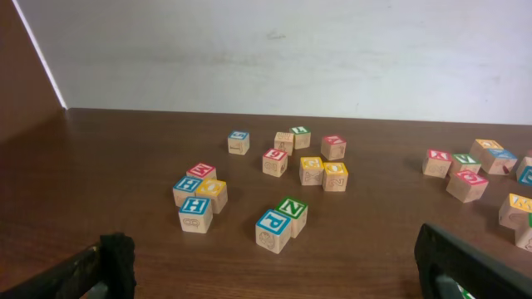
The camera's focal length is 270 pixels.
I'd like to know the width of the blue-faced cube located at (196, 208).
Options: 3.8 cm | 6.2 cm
3.8 cm
